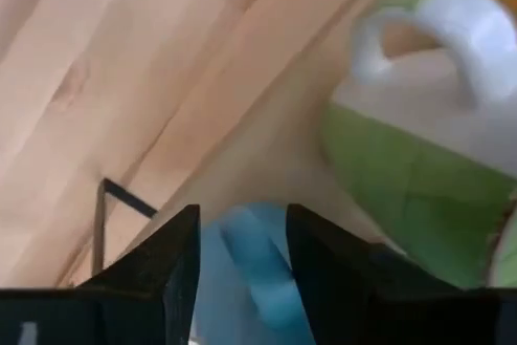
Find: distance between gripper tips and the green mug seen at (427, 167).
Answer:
5.6 centimetres.
